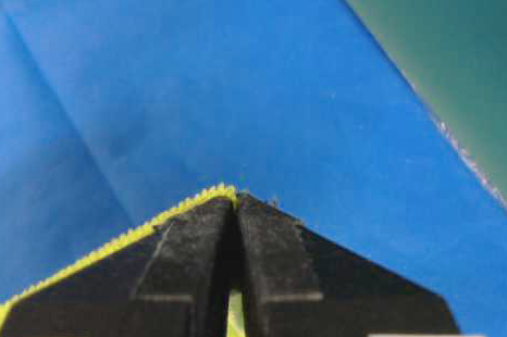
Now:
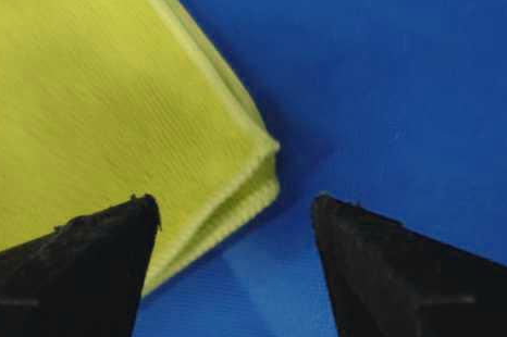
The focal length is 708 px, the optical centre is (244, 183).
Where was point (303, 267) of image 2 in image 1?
out of view
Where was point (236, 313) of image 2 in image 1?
out of view
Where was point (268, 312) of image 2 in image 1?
out of view
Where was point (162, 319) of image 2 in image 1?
out of view
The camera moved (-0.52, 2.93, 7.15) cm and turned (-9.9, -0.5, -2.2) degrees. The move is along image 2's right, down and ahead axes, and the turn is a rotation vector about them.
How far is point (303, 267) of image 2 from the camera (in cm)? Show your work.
Same point in image 1: out of view, so can't triangulate
Depth ≈ 25.1 cm
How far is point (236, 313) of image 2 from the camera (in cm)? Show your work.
Same point in image 1: out of view, so can't triangulate
Depth ≈ 24.8 cm
